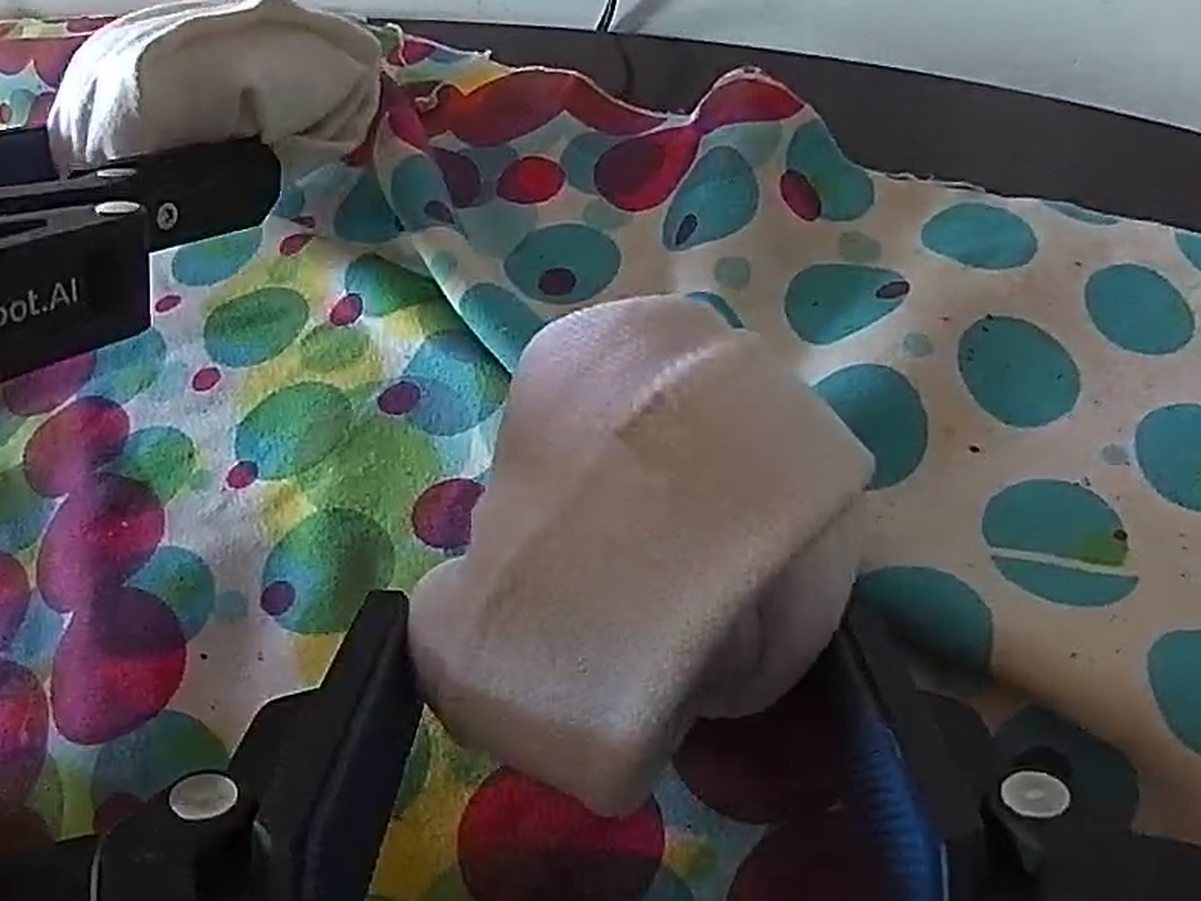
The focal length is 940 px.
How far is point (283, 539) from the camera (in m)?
0.155
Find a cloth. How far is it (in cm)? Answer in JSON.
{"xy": [657, 435], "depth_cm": 9.9}
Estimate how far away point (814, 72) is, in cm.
23.8
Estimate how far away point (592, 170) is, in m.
0.212
